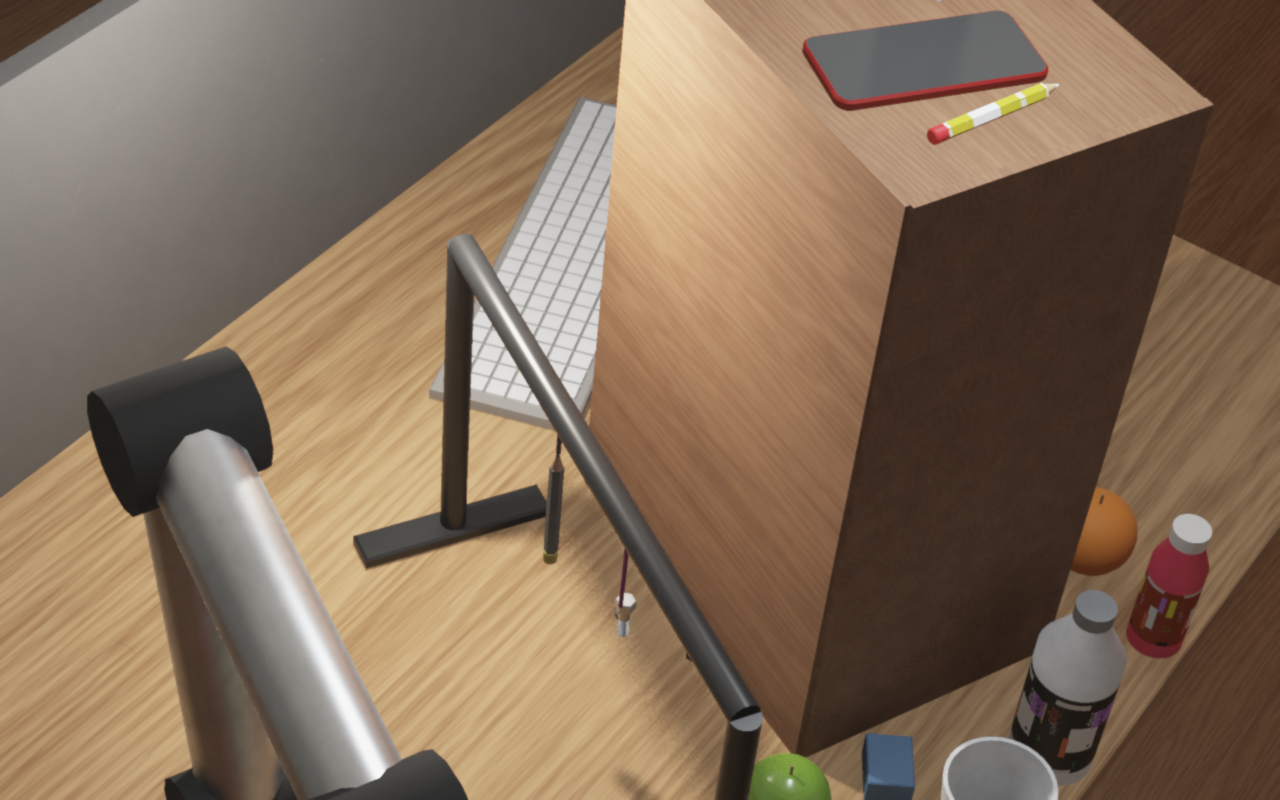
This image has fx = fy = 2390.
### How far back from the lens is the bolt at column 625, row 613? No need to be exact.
about 1.6 m

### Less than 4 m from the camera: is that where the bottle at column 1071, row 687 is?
yes

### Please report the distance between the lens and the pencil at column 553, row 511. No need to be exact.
about 1.7 m

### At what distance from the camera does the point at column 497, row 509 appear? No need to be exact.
about 1.9 m

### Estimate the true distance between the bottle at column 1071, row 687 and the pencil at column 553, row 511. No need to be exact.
about 0.4 m

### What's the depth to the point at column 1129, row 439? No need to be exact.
about 2.1 m

